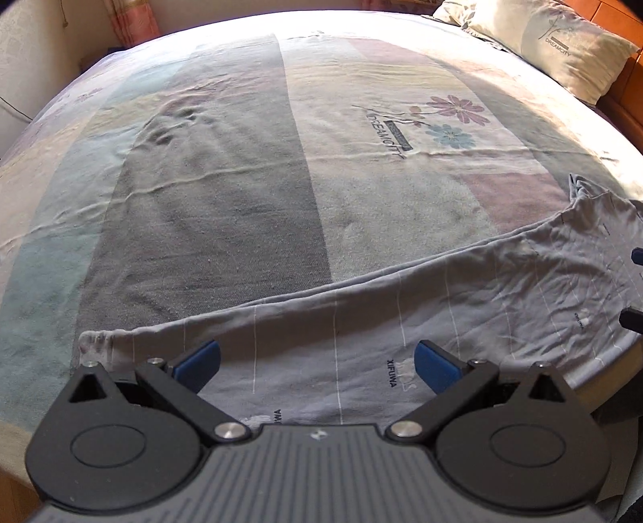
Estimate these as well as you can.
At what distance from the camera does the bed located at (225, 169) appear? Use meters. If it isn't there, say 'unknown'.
Roughly 0.302 m
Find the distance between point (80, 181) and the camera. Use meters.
Roughly 0.317 m
